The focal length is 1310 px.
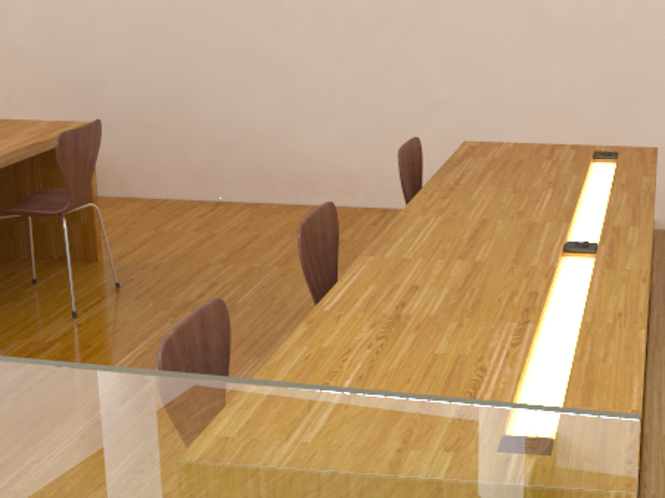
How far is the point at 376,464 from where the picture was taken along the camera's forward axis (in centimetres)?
202

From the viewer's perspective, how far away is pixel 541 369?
2642mm

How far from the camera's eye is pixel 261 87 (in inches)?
268

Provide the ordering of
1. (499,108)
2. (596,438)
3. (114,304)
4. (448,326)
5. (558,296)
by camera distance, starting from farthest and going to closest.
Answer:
1. (499,108)
2. (114,304)
3. (558,296)
4. (448,326)
5. (596,438)

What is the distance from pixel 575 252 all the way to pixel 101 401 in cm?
173

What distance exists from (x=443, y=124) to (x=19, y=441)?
464 centimetres

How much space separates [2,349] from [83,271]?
3.39ft

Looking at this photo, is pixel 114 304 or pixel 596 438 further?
pixel 114 304

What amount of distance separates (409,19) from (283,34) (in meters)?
0.65

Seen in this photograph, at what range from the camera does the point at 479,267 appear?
3335mm

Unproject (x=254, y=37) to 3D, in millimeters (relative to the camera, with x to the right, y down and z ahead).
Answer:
(-386, -1064, 6761)

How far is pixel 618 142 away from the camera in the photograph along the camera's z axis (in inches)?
253

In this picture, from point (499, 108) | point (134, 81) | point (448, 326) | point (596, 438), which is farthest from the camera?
point (134, 81)

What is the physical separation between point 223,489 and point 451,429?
0.41 metres

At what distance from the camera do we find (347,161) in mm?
6801

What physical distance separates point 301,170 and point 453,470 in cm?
496

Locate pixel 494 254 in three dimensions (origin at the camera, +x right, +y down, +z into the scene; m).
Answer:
(0.43, 0.01, 3.46)

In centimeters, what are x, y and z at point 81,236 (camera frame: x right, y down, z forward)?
(-108, -5, 583)

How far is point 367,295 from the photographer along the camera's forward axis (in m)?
3.11

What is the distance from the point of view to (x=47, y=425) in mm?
2194

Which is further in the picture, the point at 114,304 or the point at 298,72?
the point at 298,72

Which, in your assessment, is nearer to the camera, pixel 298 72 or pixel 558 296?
pixel 558 296

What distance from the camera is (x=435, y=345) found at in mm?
2736
